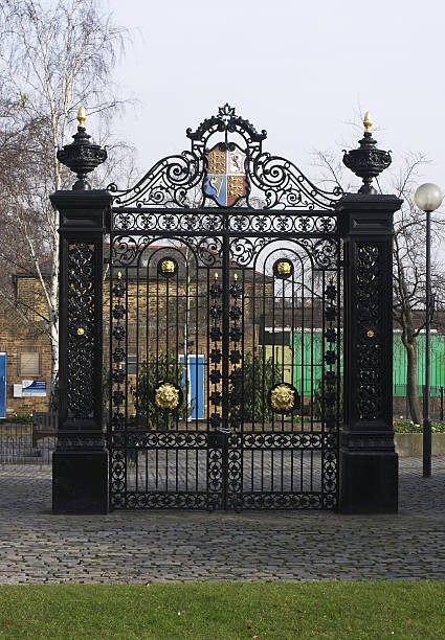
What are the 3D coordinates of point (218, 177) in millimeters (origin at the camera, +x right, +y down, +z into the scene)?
(-51, -1749, 13000)

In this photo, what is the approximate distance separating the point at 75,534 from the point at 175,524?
1.27 meters

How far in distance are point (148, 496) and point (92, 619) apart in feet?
18.7

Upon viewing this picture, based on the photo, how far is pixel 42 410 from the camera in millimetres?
29078

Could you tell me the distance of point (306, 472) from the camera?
17531mm

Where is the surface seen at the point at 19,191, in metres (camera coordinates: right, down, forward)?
(-4.46, -2.81, 23.31)

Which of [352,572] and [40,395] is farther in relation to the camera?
[40,395]

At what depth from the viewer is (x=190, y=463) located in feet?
61.4

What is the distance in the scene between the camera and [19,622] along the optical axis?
278 inches

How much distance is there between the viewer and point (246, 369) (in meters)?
20.9

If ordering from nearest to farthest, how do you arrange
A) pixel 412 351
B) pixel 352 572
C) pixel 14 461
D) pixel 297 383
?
pixel 352 572 → pixel 14 461 → pixel 412 351 → pixel 297 383

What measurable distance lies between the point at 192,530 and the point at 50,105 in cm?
1422

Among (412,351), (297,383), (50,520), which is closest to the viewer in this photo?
(50,520)

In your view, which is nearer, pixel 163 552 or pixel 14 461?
pixel 163 552

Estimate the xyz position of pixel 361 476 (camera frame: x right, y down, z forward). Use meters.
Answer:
(1.65, 1.86, 12.59)

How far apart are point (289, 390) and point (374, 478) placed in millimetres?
1452

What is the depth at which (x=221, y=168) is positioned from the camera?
13.0 m

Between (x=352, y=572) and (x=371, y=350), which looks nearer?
(x=352, y=572)

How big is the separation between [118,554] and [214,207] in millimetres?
4784

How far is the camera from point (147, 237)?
12.9m

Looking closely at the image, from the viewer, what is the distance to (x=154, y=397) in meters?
12.9

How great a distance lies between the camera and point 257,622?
7.16 metres

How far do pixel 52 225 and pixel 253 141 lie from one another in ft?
38.7
